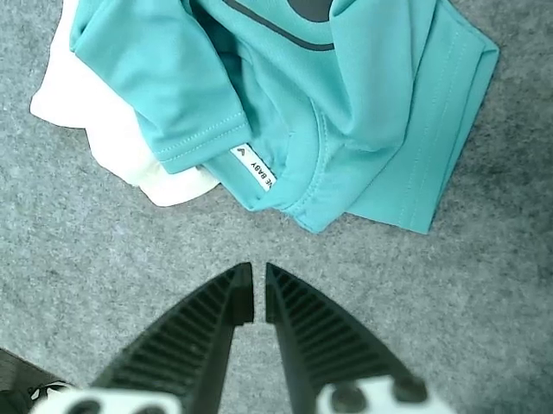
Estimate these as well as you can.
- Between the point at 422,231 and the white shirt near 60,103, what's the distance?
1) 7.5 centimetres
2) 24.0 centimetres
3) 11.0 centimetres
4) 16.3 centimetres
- 2
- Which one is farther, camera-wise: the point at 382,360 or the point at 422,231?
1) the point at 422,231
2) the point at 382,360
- 1
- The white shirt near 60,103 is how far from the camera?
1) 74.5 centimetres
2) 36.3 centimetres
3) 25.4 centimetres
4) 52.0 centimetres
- 3
